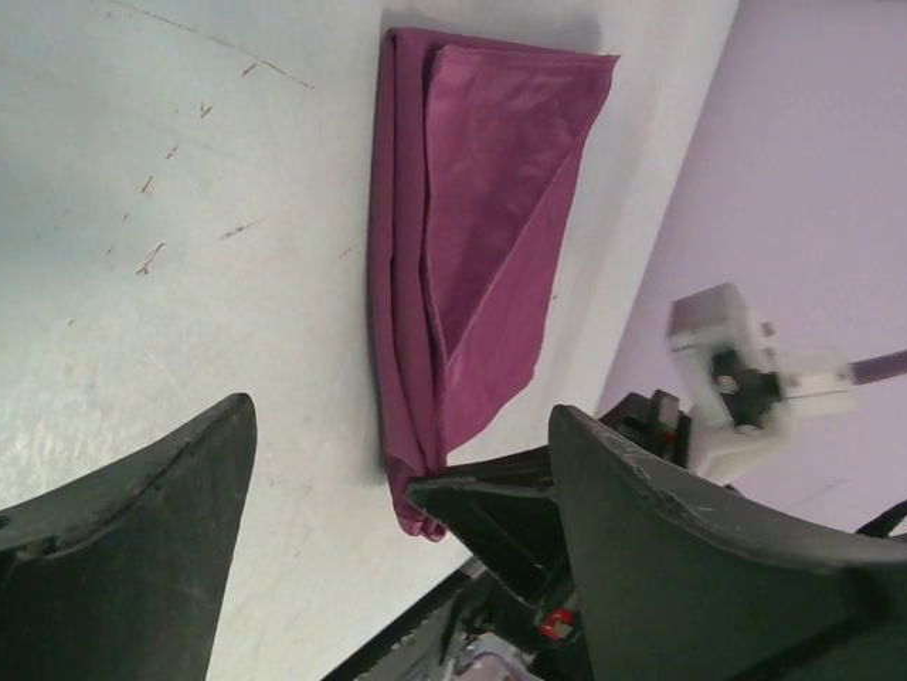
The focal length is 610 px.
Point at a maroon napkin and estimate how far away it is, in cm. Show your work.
Pixel: (486, 102)
Edge pixels: (430, 536), (500, 42)
Size in the image = sqrt((500 - 430)^2 + (536 - 42)^2) = 499 px
Physical size: about 25.0 cm
Depth = focal length * physical size / size in the image = 610 * 25.0 / 499 = 30.6 cm
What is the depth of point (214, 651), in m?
0.262
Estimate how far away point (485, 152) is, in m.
0.305
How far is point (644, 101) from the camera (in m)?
0.534
